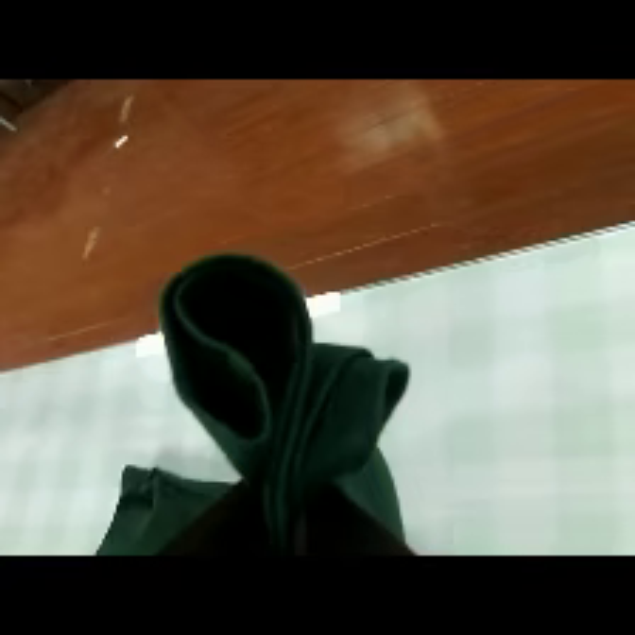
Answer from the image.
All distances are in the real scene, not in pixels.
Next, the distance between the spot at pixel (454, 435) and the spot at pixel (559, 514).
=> 0.087 meters
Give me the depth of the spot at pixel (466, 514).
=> 0.460 meters
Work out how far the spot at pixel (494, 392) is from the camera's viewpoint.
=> 0.471 meters
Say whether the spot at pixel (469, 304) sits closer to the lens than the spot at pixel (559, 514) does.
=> no
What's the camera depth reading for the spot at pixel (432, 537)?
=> 0.468 meters
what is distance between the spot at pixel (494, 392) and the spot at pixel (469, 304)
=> 0.075 meters
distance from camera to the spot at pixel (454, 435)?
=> 0.478 meters
